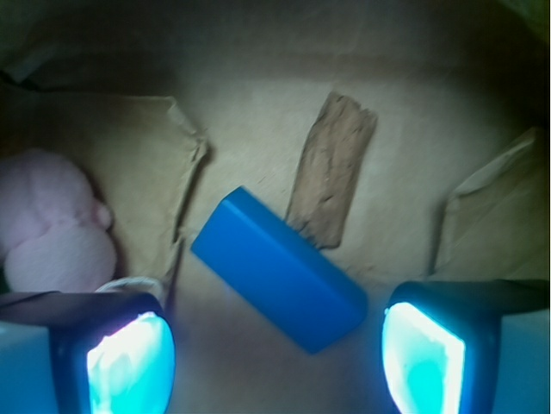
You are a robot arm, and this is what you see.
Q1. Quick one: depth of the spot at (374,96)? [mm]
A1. 110 millimetres.

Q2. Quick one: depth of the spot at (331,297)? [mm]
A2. 92 millimetres.

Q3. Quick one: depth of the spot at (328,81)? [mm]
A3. 112 millimetres.

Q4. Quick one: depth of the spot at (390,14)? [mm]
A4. 92 millimetres.

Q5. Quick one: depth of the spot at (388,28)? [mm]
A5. 97 millimetres.

